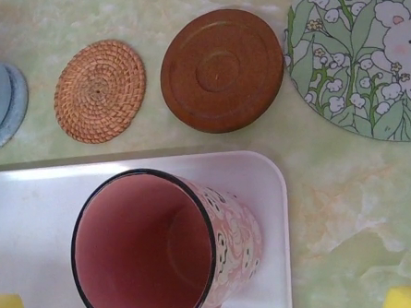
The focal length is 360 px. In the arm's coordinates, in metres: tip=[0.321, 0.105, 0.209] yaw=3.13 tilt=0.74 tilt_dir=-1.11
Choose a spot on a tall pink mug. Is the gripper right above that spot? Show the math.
Tall pink mug: at (167, 254)
Going straight down, the gripper lands at: (301, 263)
Offset right in the image: about -0.103 m
Offset up in the image: about 0.009 m
Image right, in the arm's axes = (cos(yaw), sin(yaw)) = (cos(3.13), sin(3.13)) = (-1.000, 0.012)
Image up, in the arm's axes = (-sin(yaw), cos(yaw)) = (-0.012, -1.000)
Move = offset right * image right + offset up * image up = -0.103 * (-1.000, 0.012) + 0.009 * (-0.012, -1.000) = (0.103, -0.010) m
New position = tip + move = (0.321, 0.105) + (0.103, -0.010) = (0.424, 0.095) m
Distance to move = sqrt(0.103^2 + (-0.010)^2) = 0.103 m
Lined up (within 0.02 m)? 0.103 >= 0.02, so no
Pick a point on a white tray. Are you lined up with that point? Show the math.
White tray: at (0, 221)
Going straight down, the gripper lands at: (301, 263)
Offset right in the image: about -0.308 m
Offset up in the image: about 0.043 m
Image right, in the arm's axes = (cos(yaw), sin(yaw)) = (cos(3.13), sin(3.13)) = (-1.000, 0.012)
Image up, in the arm's axes = (-sin(yaw), cos(yaw)) = (-0.012, -1.000)
Move = offset right * image right + offset up * image up = -0.308 * (-1.000, 0.012) + 0.043 * (-0.012, -1.000) = (0.307, -0.047) m
New position = tip + move = (0.321, 0.105) + (0.307, -0.047) = (0.628, 0.058) m
Distance to move = sqrt(0.307^2 + (-0.047)^2) = 0.311 m
Lined up (within 0.02 m)? 0.311 >= 0.02, so no
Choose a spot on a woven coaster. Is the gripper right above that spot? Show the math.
Woven coaster: at (100, 90)
Going straight down, the gripper lands at: (301, 263)
Offset right in the image: about -0.180 m
Offset up in the image: about 0.169 m
Image right, in the arm's axes = (cos(yaw), sin(yaw)) = (cos(3.13), sin(3.13)) = (-1.000, 0.012)
Image up, in the arm's axes = (-sin(yaw), cos(yaw)) = (-0.012, -1.000)
Move = offset right * image right + offset up * image up = -0.180 * (-1.000, 0.012) + 0.169 * (-0.012, -1.000) = (0.178, -0.171) m
New position = tip + move = (0.321, 0.105) + (0.178, -0.171) = (0.499, -0.066) m
Distance to move = sqrt(0.178^2 + (-0.171)^2) = 0.247 m
Lined up (within 0.02 m)? 0.247 >= 0.02, so no
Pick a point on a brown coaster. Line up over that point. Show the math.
Brown coaster: at (222, 69)
Going straight down, the gripper lands at: (301, 263)
Offset right in the image: about -0.053 m
Offset up in the image: about 0.164 m
Image right, in the arm's axes = (cos(yaw), sin(yaw)) = (cos(3.13), sin(3.13)) = (-1.000, 0.012)
Image up, in the arm's axes = (-sin(yaw), cos(yaw)) = (-0.012, -1.000)
Move = offset right * image right + offset up * image up = -0.053 * (-1.000, 0.012) + 0.164 * (-0.012, -1.000) = (0.051, -0.165) m
New position = tip + move = (0.321, 0.105) + (0.051, -0.165) = (0.372, -0.060) m
Distance to move = sqrt(0.051^2 + (-0.165)^2) = 0.173 m
Lined up before moving (within 0.02 m)? 0.173 >= 0.02, so no
